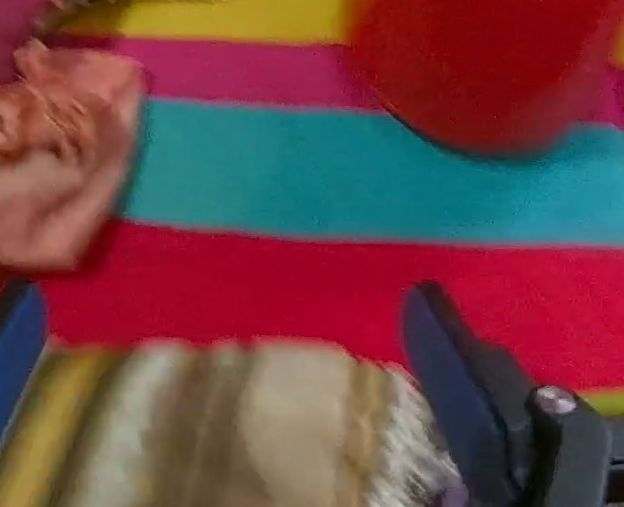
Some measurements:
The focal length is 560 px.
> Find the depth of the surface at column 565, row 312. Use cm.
That's 22.1 centimeters.
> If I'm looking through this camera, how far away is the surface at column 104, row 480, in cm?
Maybe 13.0 centimeters.
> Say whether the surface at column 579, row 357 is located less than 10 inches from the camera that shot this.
Yes.
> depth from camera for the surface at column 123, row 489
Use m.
It's about 0.129 meters away.
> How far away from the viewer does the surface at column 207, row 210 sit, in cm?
Maybe 23.6 centimeters.
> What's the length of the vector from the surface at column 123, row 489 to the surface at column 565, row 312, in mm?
About 179 millimeters.
